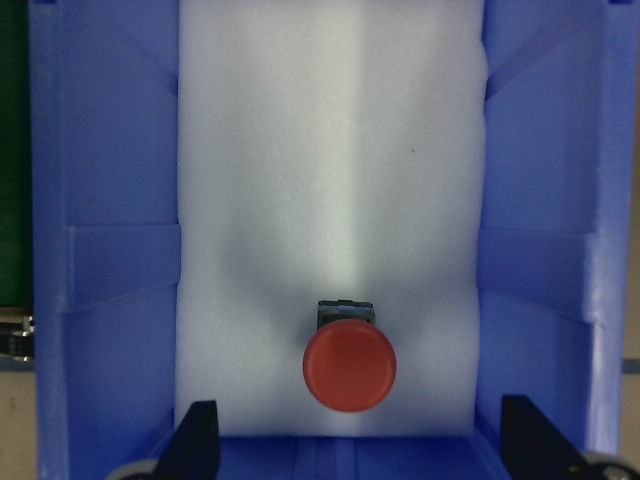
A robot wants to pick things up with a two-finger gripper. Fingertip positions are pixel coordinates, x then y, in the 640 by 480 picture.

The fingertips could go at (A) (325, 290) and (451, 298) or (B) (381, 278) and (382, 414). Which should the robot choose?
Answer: B

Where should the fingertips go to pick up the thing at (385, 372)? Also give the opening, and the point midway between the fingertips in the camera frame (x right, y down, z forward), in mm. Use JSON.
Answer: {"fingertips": [[281, 358], [412, 338]], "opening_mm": 61, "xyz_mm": [11, 51, 216]}

